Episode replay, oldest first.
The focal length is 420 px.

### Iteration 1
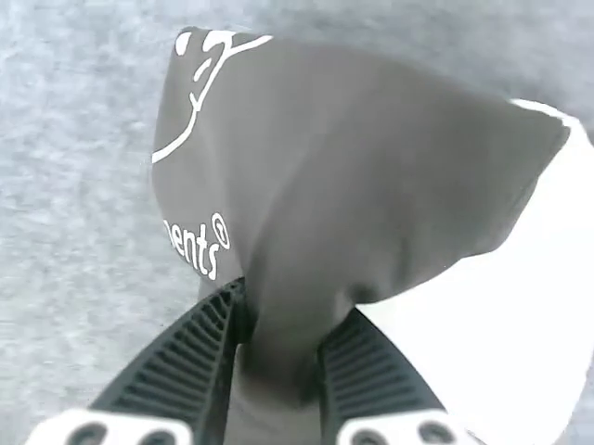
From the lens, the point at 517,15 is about 10.9 inches away.
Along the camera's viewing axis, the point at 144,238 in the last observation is 10.5 inches out.

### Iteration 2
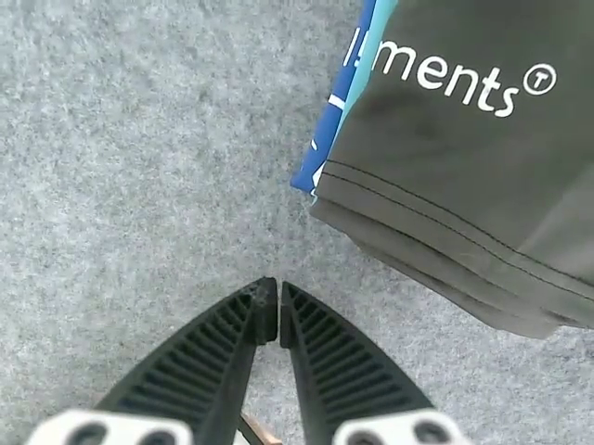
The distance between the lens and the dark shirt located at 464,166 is 7.2 inches.
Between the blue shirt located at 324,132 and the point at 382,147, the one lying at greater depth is the blue shirt located at 324,132.
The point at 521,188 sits 7.1 inches from the camera.

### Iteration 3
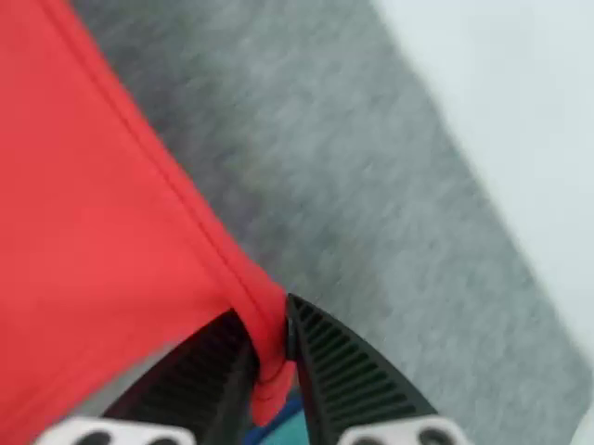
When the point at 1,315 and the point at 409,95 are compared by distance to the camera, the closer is the point at 1,315.
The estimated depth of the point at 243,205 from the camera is 10.3 inches.
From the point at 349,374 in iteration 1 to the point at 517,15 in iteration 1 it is 11.1 inches.
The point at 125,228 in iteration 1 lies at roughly 10.4 inches from the camera.
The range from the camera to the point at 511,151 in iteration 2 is 7.1 inches.
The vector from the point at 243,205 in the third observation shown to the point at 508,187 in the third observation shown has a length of 10.1 inches.
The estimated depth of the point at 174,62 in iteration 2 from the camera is 8.8 inches.
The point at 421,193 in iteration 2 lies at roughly 7.3 inches from the camera.
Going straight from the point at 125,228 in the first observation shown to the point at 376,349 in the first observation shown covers 8.3 inches.
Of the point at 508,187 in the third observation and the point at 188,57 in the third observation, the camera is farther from the point at 508,187 in the third observation.
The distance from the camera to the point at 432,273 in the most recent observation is 14.3 inches.
